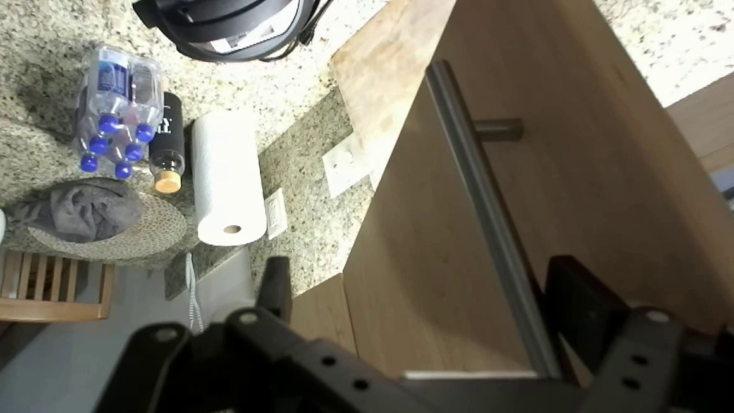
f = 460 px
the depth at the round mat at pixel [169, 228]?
1.306 metres, roughly.
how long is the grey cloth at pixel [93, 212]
Around 0.321 metres, longest side.
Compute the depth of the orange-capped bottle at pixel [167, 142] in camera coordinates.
Maybe 0.976 metres.
